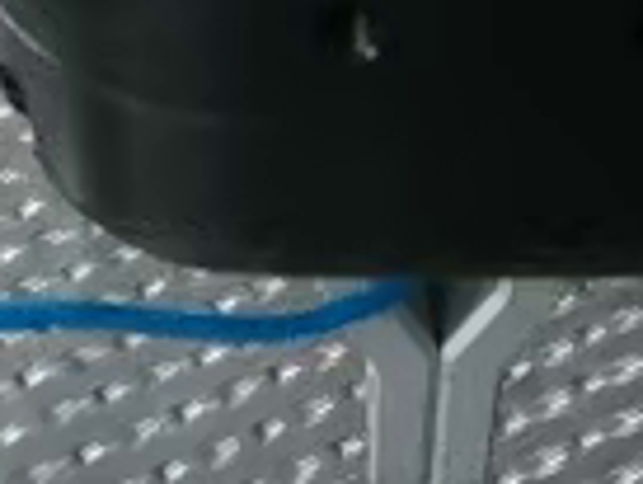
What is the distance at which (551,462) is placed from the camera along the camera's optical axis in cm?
35.6

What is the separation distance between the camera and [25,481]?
328 millimetres

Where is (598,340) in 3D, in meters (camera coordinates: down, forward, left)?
(0.027, 0.392, -0.076)

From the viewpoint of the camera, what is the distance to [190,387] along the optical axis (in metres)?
0.356

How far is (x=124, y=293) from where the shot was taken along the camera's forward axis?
0.378m

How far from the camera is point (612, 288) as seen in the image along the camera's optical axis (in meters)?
0.409

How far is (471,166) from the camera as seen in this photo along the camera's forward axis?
90 millimetres

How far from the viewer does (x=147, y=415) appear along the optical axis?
1.139ft

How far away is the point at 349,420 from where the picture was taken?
0.356 m

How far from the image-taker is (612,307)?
1.321 ft
